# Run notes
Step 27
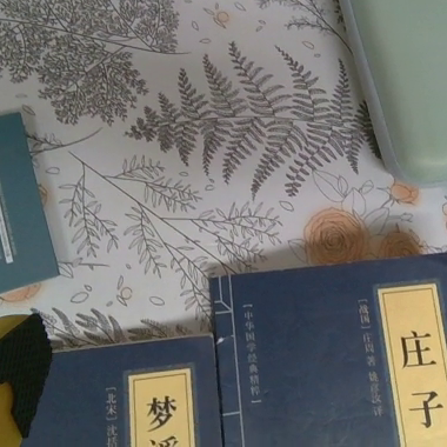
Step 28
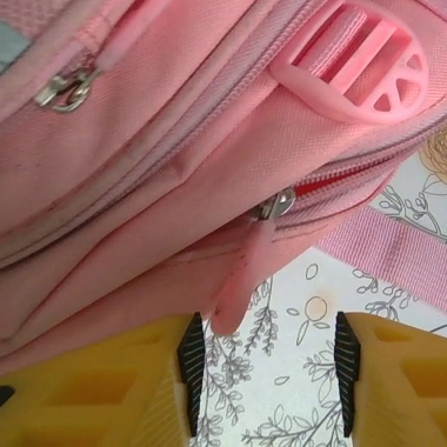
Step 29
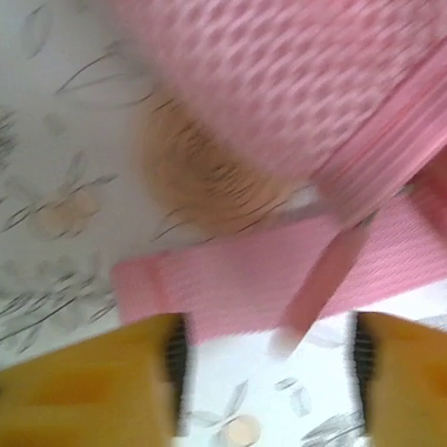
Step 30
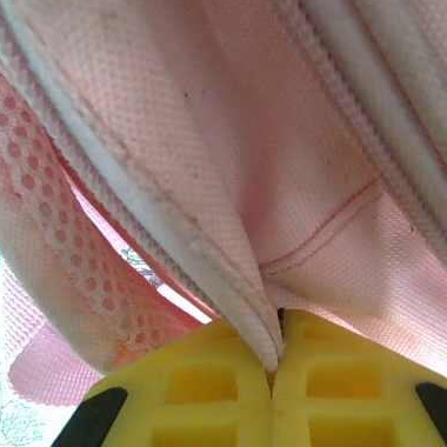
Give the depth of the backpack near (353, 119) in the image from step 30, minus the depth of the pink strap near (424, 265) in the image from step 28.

-12.3 centimetres.

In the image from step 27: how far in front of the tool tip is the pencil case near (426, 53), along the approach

Approximately 19.7 centimetres.

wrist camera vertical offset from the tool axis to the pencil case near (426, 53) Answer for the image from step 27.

1.5 centimetres up.

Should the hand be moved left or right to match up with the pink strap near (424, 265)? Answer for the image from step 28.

Right.

